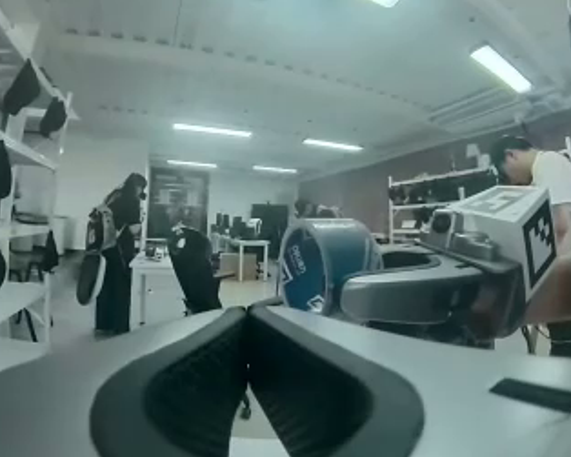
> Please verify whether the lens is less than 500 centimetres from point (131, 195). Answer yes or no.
yes
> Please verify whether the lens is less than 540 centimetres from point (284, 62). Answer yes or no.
yes
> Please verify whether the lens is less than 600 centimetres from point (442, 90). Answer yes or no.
yes
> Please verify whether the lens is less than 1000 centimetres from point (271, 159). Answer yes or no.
yes
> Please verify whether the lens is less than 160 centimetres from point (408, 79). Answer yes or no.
no
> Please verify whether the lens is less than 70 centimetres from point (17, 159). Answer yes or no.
no
